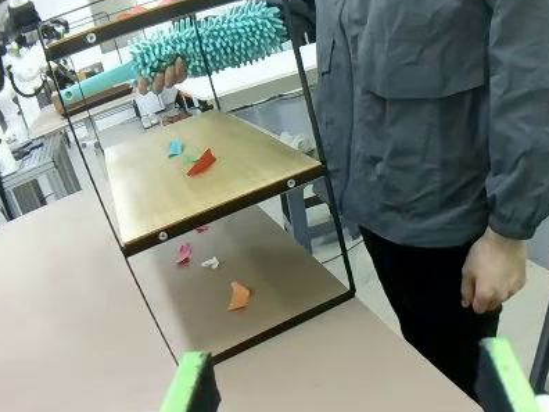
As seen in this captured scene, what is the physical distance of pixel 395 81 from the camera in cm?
55.6

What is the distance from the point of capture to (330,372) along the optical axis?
0.45 m

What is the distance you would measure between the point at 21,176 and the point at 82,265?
64.45 inches

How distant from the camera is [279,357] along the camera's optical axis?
19.17 inches

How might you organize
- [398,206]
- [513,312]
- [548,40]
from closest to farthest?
[548,40]
[398,206]
[513,312]

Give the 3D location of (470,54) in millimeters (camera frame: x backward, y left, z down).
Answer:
(-512, -217, -171)

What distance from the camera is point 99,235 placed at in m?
0.89

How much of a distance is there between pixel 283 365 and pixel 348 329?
7.8 centimetres

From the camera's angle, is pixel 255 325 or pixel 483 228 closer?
pixel 255 325

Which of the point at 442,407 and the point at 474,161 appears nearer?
the point at 442,407

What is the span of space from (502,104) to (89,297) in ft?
1.98

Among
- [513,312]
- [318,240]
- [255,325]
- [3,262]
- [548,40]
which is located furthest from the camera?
[318,240]

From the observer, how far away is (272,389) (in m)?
0.45

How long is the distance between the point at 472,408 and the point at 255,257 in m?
0.38

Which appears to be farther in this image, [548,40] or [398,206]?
[398,206]

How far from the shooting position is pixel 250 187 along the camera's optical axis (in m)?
0.47

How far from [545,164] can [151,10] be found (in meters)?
0.40

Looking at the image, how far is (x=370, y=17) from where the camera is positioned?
56.0 cm

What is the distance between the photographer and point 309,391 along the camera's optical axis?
0.43 m

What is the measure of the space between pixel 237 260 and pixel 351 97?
274 mm

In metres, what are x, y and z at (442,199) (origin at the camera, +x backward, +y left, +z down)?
(-0.604, -0.212, -0.009)

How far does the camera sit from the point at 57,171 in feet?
7.71

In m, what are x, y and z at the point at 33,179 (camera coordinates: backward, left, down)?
(-2.365, 1.240, -0.137)
